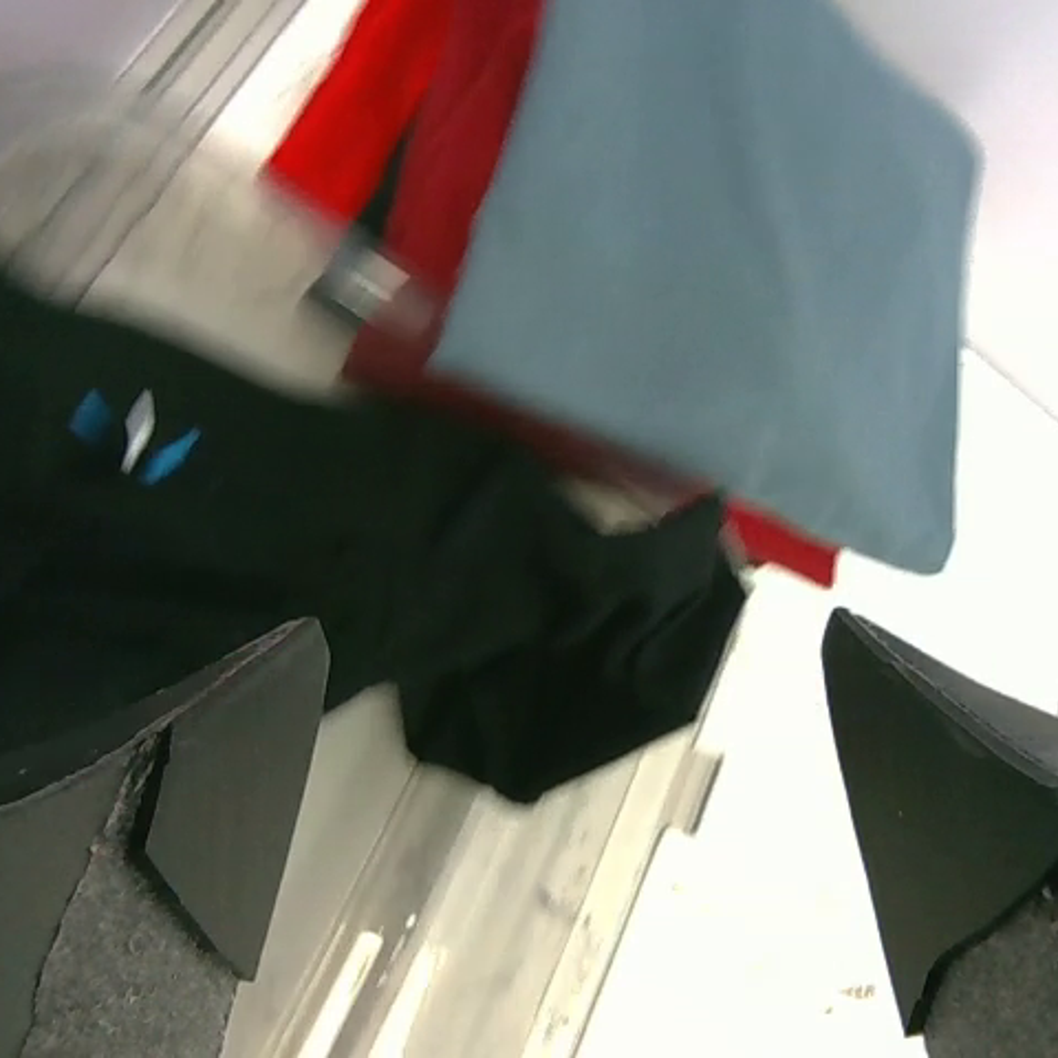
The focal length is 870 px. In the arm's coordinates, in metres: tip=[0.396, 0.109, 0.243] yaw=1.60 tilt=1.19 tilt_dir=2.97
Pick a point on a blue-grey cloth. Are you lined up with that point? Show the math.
Blue-grey cloth: at (713, 276)
Where the gripper would land, going straight down: (323, 713)
Gap right in the image ≈ 0.109 m
Gap up in the image ≈ 0.157 m
Image right, in the arm's axes = (cos(yaw), sin(yaw)) = (cos(1.60), sin(1.60)) = (-0.029, 1.000)
Image up, in the arm's axes = (-sin(yaw), cos(yaw)) = (-1.000, -0.029)
Move = gap right × image right + gap up × image up = 0.109 × (-0.029, 1.000) + 0.157 × (-1.000, -0.029) = (-0.160, 0.104) m
Goal = tip + move = (0.396, 0.109) + (-0.160, 0.104) = (0.236, 0.213) m
Distance to move = √((-0.160)² + 0.104²) = 0.191 m
Lined up (within 0.02 m)? 0.191 ≥ 0.02, so no
